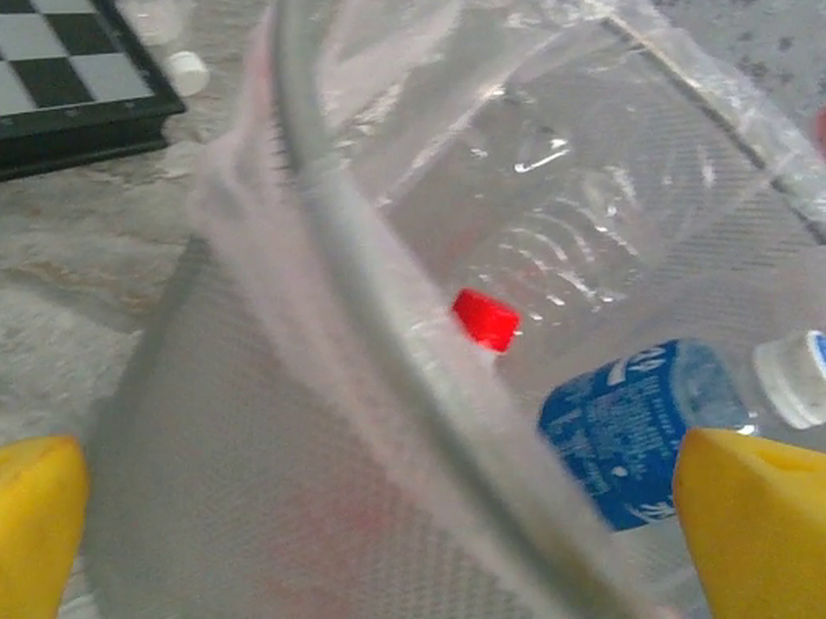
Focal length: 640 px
From the camera's view, which side of the blue-labelled bottle @ (645, 432) should you push, left or right, to slide it toward the red-capped bottle @ (487, 320)?
Answer:
right
If this photo were flipped top-to-bottom, would the red-capped bottle @ (487, 320) appear to the left or right of the blue-labelled bottle @ (645, 432)?
Answer:
left
